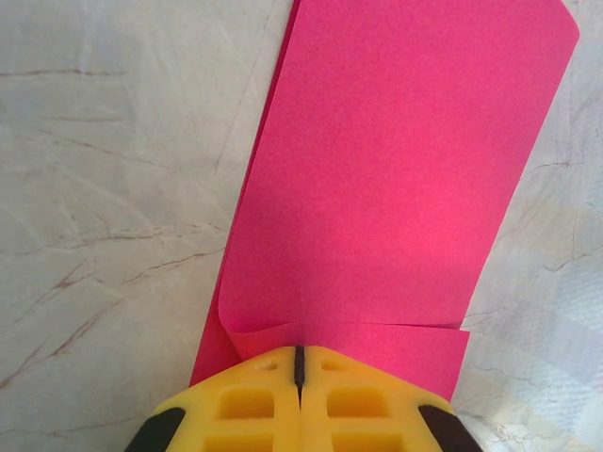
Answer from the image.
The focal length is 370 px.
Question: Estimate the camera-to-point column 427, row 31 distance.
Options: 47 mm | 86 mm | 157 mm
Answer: 86 mm

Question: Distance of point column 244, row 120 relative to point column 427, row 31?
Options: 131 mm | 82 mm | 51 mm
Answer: 51 mm

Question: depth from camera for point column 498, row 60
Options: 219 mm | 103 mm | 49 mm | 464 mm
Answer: 103 mm

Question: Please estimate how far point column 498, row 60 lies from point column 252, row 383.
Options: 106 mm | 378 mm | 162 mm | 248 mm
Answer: 106 mm

